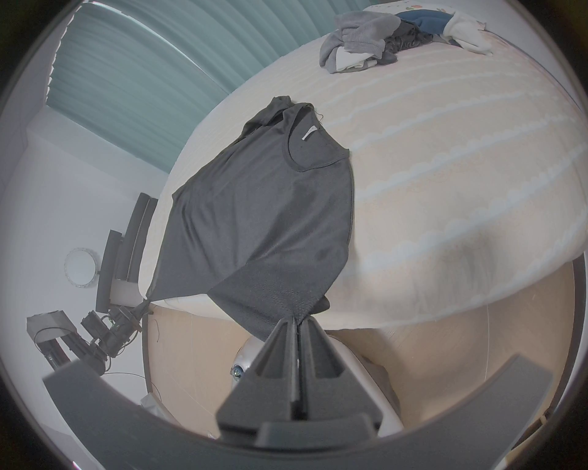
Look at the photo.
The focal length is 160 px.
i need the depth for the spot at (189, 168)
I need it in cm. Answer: around 61.3 cm
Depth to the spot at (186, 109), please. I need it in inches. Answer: around 47.5 in
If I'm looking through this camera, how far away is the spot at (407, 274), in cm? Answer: around 12.4 cm
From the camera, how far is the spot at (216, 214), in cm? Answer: around 30.0 cm
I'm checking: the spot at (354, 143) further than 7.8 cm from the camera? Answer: yes
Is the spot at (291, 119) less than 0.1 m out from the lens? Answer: no
